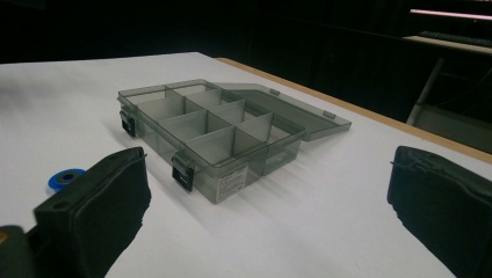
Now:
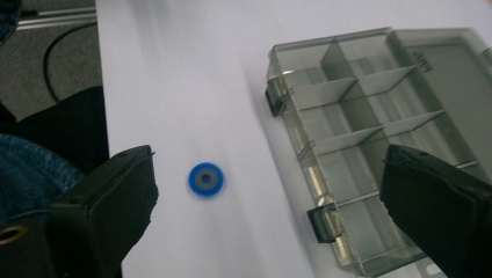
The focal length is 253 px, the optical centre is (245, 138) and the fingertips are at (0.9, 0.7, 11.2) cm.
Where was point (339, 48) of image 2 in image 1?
[173, 91]
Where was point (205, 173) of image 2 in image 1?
[67, 174]
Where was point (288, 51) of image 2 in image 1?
[134, 96]
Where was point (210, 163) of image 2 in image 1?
[73, 169]
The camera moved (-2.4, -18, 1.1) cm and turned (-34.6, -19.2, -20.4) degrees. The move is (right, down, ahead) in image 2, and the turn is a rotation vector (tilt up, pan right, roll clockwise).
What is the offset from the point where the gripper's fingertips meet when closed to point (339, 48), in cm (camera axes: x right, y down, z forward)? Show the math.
Match in image 1: (173, 91)
Lens distortion: small
Without the rotation = (173, 91) rotated by (34.6, 19.2, 20.4) degrees = (313, -126)
Disparity in y = -126 - 48 = -174 px
Pixels from centre = -126 - 138 = -264 px
Depth = (focal length · move down - pixels from centre · move ahead) / disparity = (253 · (-18) - (-264) · 1.1) / (-174) = (-4554 - (-290.4)) / (-174) = -4263.6 / (-174) = 24.5 cm
Right of the camera ≈ 9.1 cm
Down from the camera ≈ -8.9 cm
From the fingertips = (right, down, depth) - fingertips = (9.1, -8.9, 24.5) - (0.9, 0.7, 11.2) = (8.2, -9.6, 13.3) cm
Between the fingers? no
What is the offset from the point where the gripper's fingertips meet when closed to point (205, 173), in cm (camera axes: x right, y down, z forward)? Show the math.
Match in image 1: (67, 174)
Lens distortion: small
Without the rotation = (67, 174) rotated by (34.6, 19.2, 20.4) degrees = (181, -32)
Disparity in y = -32 - 173 = -205 px
Pixels from centre = -32 - 138 = -170 px
Depth = (focal length · move down - pixels from centre · move ahead) / disparity = (253 · (-18) - (-170) · 1.1) / (-205) = (-4554 - (-187)) / (-205) = -4367 / (-205) = 21.3 cm
Right of the camera = (x - centre x) · depth / focal length = (205 - 245) · 21.3 / 253 = -3.4 cm
Down from the camera = (y - centre y) · depth / focal length = (173 - 138) · 21.3 / 253 = 2.9 cm
From the fingertips = (right, down, depth) - fingertips = (-3.4, 2.9, 21.3) - (0.9, 0.7, 11.2) = (-4.3, 2.2, 10.1) cm
Between the fingers? no
